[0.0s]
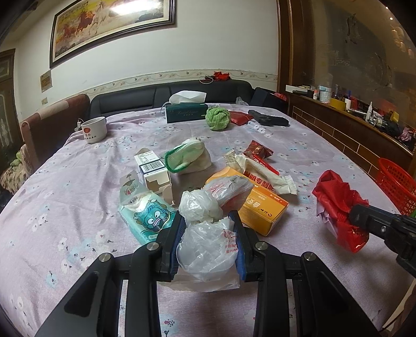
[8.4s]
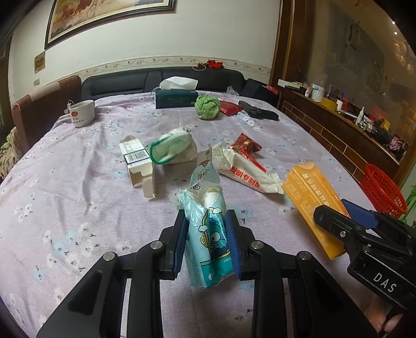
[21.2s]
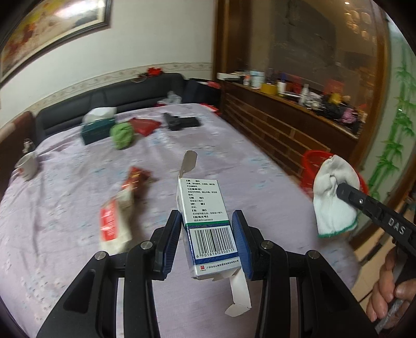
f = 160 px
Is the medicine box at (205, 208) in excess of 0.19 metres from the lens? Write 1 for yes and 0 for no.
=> 0
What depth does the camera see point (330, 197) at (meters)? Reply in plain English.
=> Roughly 0.144 metres from the viewpoint.
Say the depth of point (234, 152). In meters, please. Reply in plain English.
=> Roughly 0.400 metres.
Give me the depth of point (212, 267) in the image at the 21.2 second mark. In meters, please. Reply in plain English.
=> Estimated at 0.088 metres.
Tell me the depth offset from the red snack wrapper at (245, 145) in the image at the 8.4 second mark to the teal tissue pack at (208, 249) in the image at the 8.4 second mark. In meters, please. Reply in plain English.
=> My estimate is -0.168 metres.
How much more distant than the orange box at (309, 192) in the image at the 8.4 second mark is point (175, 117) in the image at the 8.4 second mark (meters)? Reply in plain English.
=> 0.291 metres, approximately.
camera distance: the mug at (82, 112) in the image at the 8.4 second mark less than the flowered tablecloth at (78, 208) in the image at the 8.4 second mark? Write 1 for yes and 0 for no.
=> 0
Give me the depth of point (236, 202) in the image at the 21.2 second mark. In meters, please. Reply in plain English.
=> About 0.275 metres.
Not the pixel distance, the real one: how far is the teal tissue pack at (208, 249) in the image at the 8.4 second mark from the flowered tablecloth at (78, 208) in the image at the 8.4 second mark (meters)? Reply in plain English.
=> I'd say 0.181 metres.
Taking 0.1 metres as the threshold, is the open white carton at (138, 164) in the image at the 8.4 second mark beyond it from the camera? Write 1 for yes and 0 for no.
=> 1
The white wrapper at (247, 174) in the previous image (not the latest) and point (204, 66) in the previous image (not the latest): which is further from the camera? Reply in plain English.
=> Probably point (204, 66) in the previous image (not the latest).
